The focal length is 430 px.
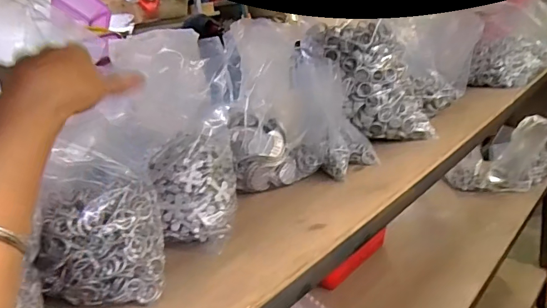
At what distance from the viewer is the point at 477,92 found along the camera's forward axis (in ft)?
3.33

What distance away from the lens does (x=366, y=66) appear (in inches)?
29.23

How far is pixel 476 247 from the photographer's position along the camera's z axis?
105.8 centimetres

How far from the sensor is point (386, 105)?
761 millimetres

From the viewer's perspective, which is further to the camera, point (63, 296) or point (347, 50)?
point (347, 50)

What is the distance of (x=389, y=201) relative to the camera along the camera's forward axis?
0.58 meters

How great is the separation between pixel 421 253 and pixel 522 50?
1.888ft

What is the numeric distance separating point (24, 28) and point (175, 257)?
1.225 ft

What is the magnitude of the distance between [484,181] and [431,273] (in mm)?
513

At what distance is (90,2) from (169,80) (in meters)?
0.88

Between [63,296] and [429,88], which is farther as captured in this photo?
[429,88]

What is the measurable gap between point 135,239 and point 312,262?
0.18 m

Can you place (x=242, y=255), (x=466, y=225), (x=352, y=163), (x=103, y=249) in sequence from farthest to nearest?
(x=466, y=225)
(x=352, y=163)
(x=242, y=255)
(x=103, y=249)

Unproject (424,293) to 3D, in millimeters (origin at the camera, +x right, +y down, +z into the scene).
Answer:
(327, 303, 939)

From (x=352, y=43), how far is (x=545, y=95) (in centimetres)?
100.5

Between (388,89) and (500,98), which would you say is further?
(500,98)

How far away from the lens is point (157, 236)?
1.527 ft

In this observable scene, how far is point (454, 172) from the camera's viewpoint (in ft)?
4.59

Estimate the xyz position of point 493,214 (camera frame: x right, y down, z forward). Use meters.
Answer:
(0.608, 0.168, 1.194)

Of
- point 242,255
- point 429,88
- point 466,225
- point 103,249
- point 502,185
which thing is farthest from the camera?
point 502,185

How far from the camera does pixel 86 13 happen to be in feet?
4.83

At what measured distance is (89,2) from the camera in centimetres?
147.6

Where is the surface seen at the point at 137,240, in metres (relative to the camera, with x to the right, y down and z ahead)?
(-0.139, 0.088, 0.440)
